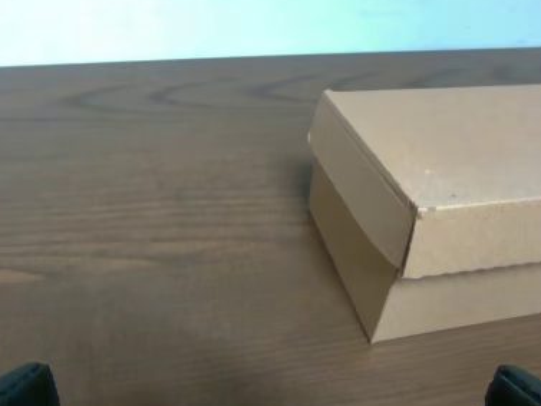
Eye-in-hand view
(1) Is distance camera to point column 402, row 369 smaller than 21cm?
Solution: no
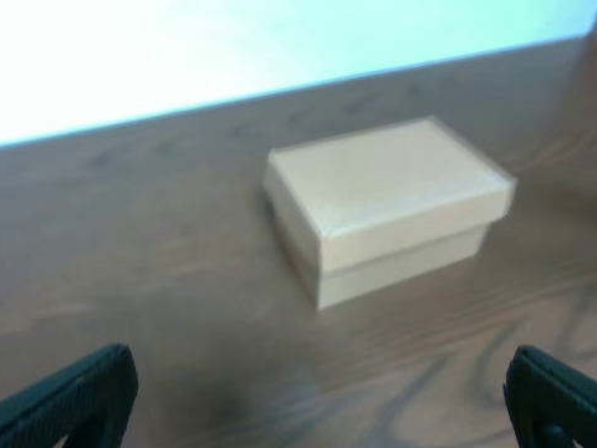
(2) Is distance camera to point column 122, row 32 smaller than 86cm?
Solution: yes
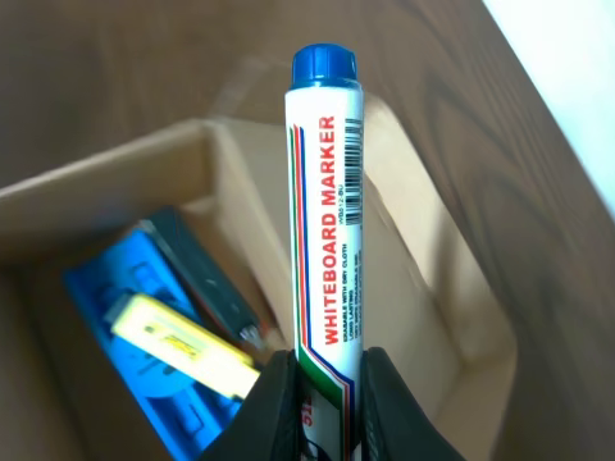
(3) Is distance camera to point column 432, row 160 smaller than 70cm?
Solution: yes
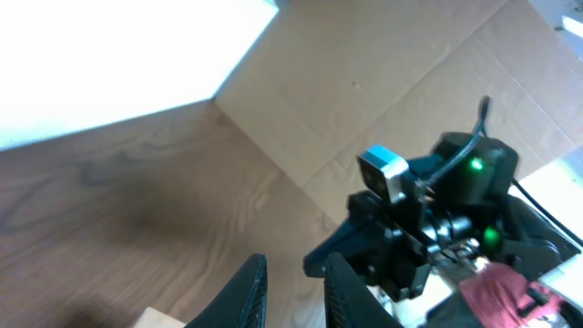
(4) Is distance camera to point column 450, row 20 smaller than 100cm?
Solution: yes
